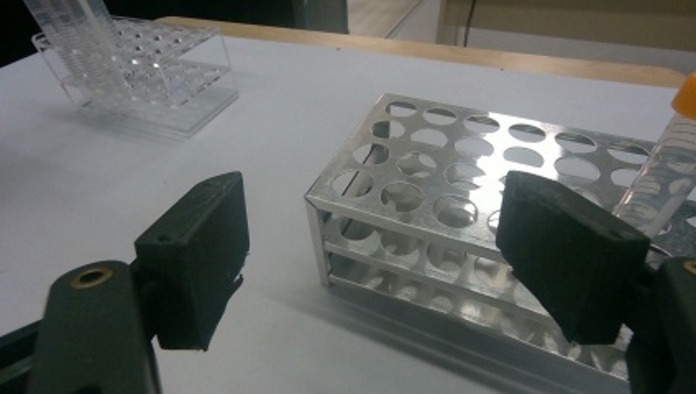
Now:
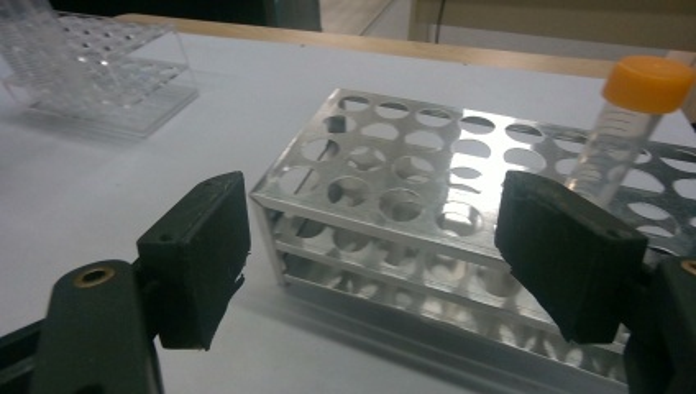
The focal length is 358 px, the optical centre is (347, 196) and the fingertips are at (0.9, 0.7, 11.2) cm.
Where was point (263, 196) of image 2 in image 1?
[316, 198]
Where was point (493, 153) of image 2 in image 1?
[545, 162]
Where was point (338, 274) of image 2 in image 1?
[378, 275]
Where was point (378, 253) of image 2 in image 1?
[425, 257]
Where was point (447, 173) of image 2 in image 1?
[498, 180]
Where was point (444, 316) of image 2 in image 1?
[483, 319]
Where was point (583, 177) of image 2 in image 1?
[642, 189]
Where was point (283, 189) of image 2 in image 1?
[336, 192]
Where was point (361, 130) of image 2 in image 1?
[411, 136]
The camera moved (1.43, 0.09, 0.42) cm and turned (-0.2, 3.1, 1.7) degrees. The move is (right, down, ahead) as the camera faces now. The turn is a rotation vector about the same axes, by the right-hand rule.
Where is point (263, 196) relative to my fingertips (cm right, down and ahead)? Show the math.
Match in image 1: (316, 198)
Lens distortion: small
With the camera's turn undone = (316, 198) rotated by (0.2, -3.1, -1.7) degrees = (296, 198)
Parallax in x = 296 − 263 = 33 px
Pixels from centre = 296 − 347 = -51 px
Depth = (focal length × move right − pixels from centre × move ahead) / parallax = (358 × 1.43 − (-51) × 0.42) / 33 = (511.94 − (-21.42)) / 33 = 533.36 / 33 = 16.2 cm
Right of the camera = (x − centre x) × depth / focal length = (263 − 347) × 16.2 / 358 = -3.8 cm
Down from the camera = (y − centre y) × depth / focal length = (196 − 196) × 16.2 / 358 = 0.0 cm
Offset = (right, down, depth) − fingertips = (-3.8, 0.0, 16.2) − (0.9, 0.7, 11.2) = (-4.7, -0.7, 5.0) cm
Between the fingers? no
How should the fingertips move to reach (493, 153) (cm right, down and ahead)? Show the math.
Match in image 1: (545, 162)
Lens distortion: small
With the camera's turn undone = (545, 162) rotated by (0.2, -3.1, -1.7) degrees = (519, 156)
Parallax in x = 519 − 493 = 26 px
Pixels from centre = 519 − 347 = 172 px
Depth = (focal length × move right − pixels from centre × move ahead) / parallax = (358 × 1.43 − 172 × 0.42) / 26 = (511.94 − 72.24) / 26 = 439.7 / 26 = 16.9 cm
Right of the camera = (x − centre x) × depth / focal length = (493 − 347) × 16.9 / 358 = 6.9 cm
Down from the camera = (y − centre y) × depth / focal length = (153 − 196) × 16.9 / 358 = -2.0 cm
Offset = (right, down, depth) − fingertips = (6.9, -2.0, 16.9) − (0.9, 0.7, 11.2) = (6.0, -2.7, 5.7) cm
Between the fingers? no
